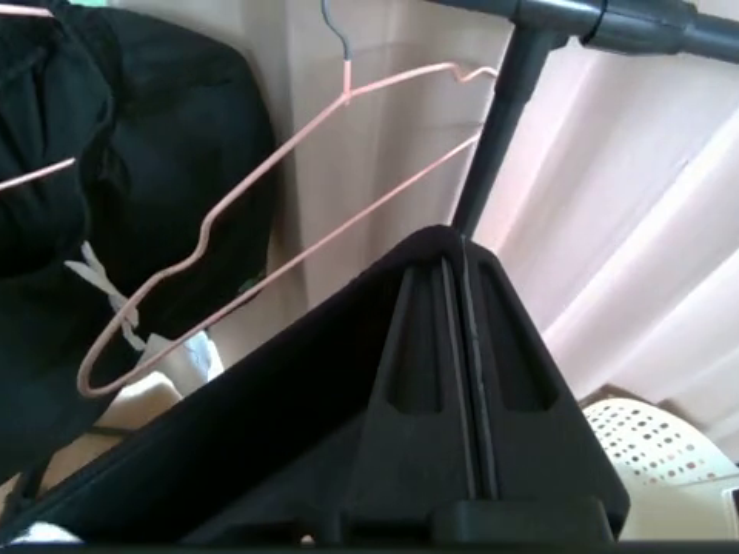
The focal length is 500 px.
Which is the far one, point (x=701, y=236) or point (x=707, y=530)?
Point (x=707, y=530)
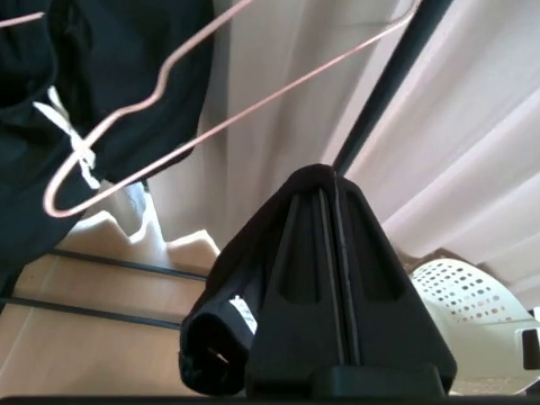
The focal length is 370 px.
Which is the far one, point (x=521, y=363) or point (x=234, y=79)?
Point (x=521, y=363)
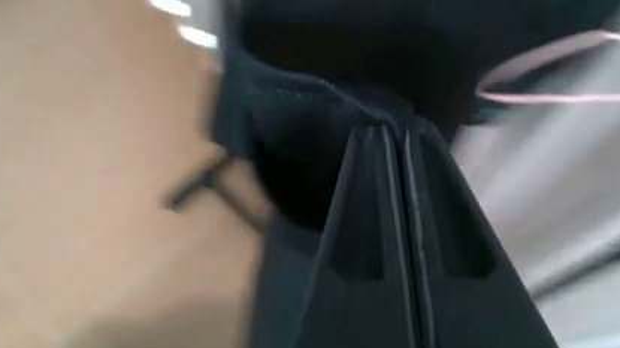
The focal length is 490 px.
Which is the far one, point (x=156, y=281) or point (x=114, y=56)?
Point (x=114, y=56)
